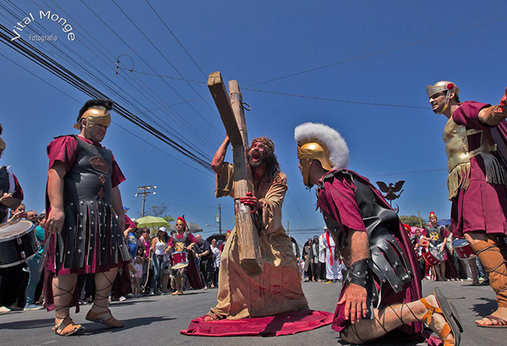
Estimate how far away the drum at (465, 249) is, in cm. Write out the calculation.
Edges: (456, 238), (469, 258)
Physical span ≈ 29.0 cm
Span in the image = √((469 - 456)² + (258 - 238)²) = 24 px
Focal length ≈ 350 px
Depth = focal length × physical span / span in the image = 350 × 29.0 / 24 = 422.9 cm
